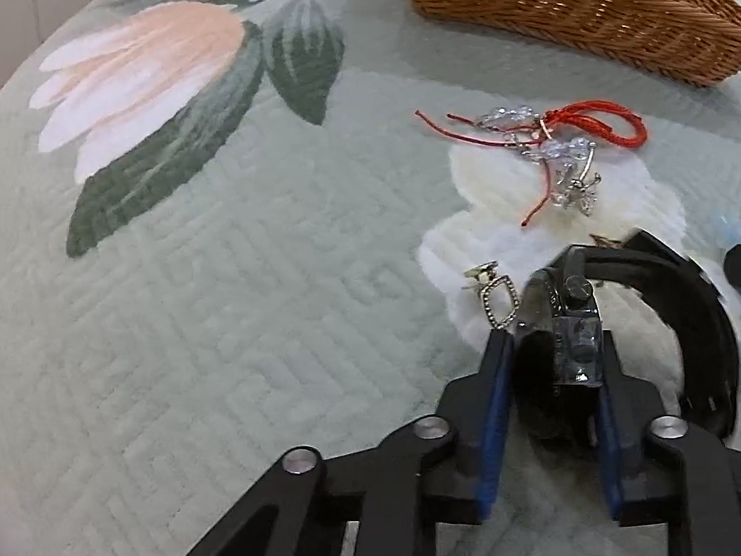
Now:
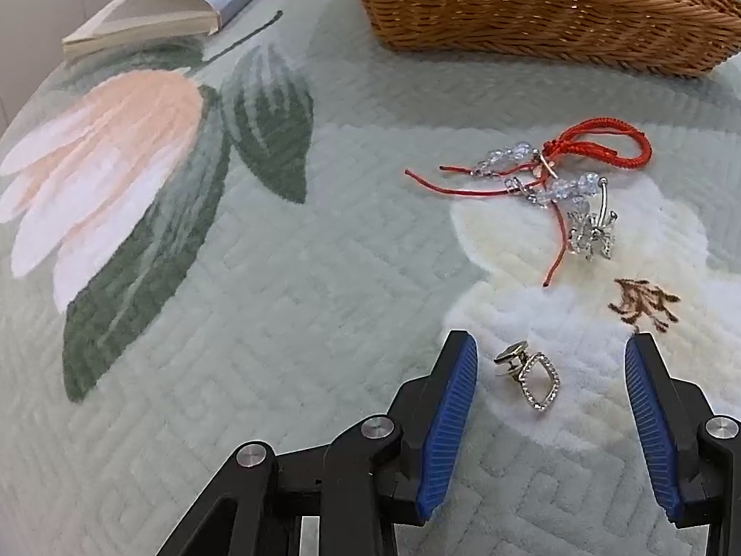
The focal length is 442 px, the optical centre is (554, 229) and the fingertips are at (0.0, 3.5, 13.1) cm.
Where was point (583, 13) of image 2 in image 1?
[603, 6]
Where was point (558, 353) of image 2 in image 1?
[523, 283]
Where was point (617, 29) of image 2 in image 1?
[634, 27]
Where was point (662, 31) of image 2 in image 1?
[676, 34]
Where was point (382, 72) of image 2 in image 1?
[410, 33]
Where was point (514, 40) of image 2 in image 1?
[537, 23]
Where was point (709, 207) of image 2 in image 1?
[693, 195]
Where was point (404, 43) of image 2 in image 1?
[435, 11]
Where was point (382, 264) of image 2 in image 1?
[378, 182]
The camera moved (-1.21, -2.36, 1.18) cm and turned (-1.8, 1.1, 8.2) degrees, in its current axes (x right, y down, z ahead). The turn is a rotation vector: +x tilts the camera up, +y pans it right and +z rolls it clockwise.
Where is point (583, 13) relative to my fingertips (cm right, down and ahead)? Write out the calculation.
Same point in image 1: (603, 6)
Lens distortion: too large to triangulate
Depth ≈ 22.3 cm
Right of the camera ≈ 1.6 cm
Down from the camera ≈ -11.9 cm
From the fingertips = (right, down, depth) - fingertips = (1.6, -11.9, 22.3) - (0.0, 3.5, 13.1) = (1.6, -15.4, 9.2) cm
Between the fingers? no
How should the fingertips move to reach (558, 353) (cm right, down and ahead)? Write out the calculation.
Same point in image 1: (523, 283)
Lens distortion: small
With the camera's turn undone = (523, 283) rotated by (1.8, -1.1, -8.2) degrees = (522, 274)
Disparity in y = 274 - 353 = -79 px
Pixels from centre = 274 - 229 = 45 px
Depth = (focal length * move down - pixels from centre * move ahead) / disparity = (442 * (-2.36) - 45 * 1.18) / (-79) = (-1043.12 - 53.1) / (-79) = -1096.22 / (-79) = 13.9 cm
Right of the camera = (x - centre x) * depth / focal length = (558 - 554) * 13.9 / 442 = 0.1 cm
Down from the camera = (y - centre y) * depth / focal length = (353 - 229) * 13.9 / 442 = 3.9 cm
From the fingertips = (right, down, depth) - fingertips = (0.1, 3.9, 13.9) - (0.0, 3.5, 13.1) = (0.1, 0.4, 0.8) cm
Between the fingers? maybe
